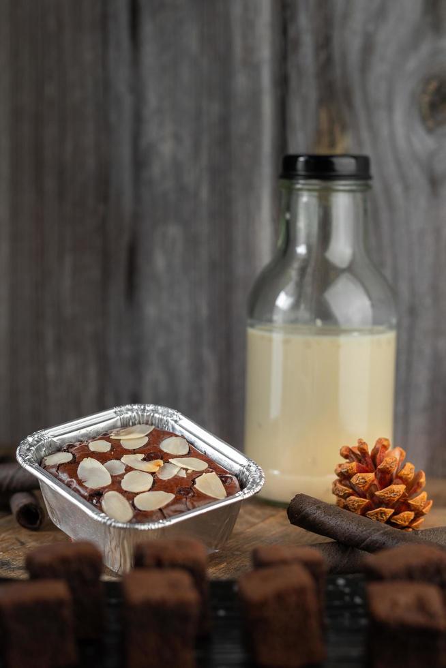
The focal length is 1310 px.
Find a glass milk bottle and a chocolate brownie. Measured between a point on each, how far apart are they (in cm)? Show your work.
Glass milk bottle: pixel (318, 332), depth ≈ 62.1 cm
Chocolate brownie: pixel (140, 473), depth ≈ 54.1 cm
Difference in the image plane ≈ 9.8 cm
Depth difference = 62.1 - 54.1 = 8.0 cm
Total distance = √(difference in the image plane² + depth difference²) = √(9.8² + 8.0²) = 12.7 cm
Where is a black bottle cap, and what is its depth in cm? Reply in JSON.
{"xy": [325, 167], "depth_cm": 61.0}
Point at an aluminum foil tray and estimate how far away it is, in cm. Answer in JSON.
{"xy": [125, 532], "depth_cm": 51.4}
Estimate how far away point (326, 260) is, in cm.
63.1
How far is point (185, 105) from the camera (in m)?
0.761
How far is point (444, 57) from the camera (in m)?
0.714
